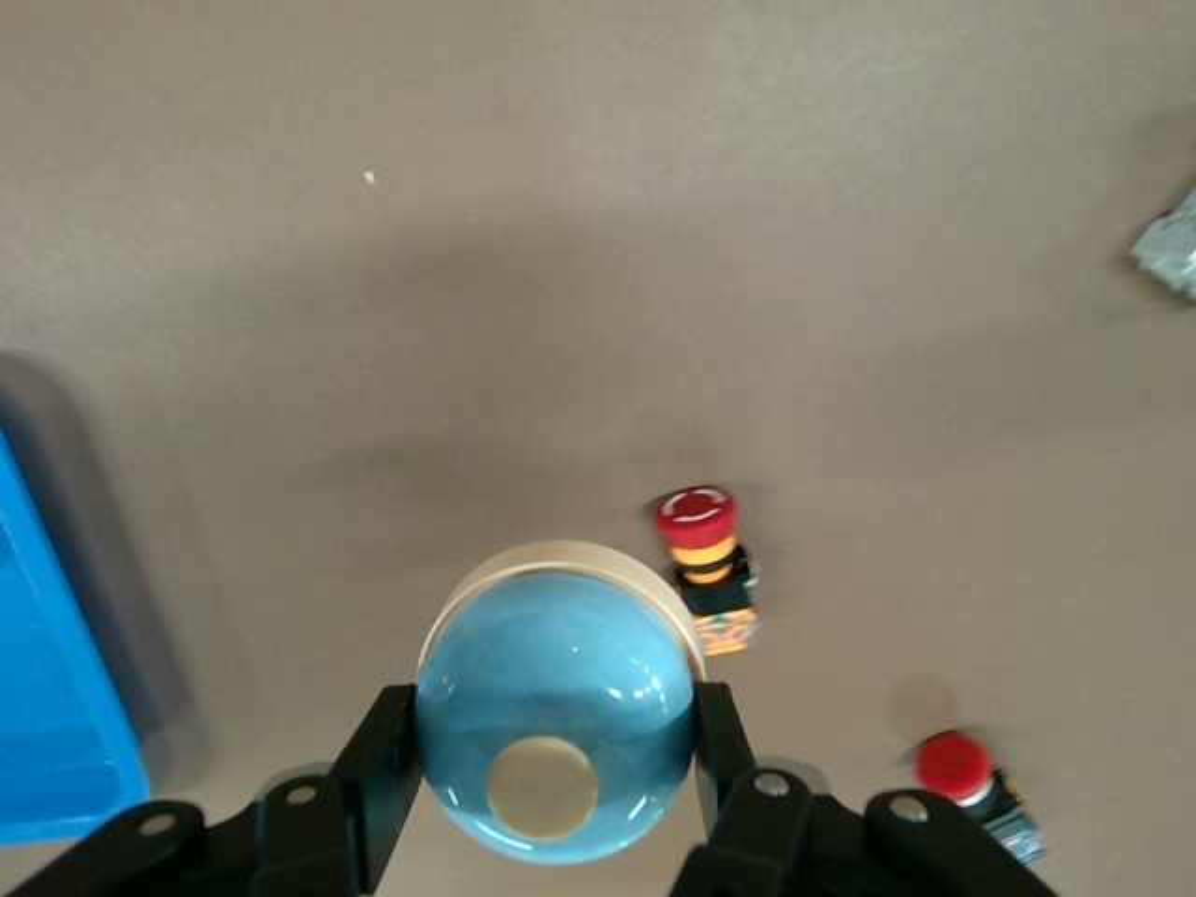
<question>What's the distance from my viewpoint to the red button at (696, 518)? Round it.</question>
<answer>33 centimeters</answer>
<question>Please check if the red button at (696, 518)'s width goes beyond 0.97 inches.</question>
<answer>yes</answer>
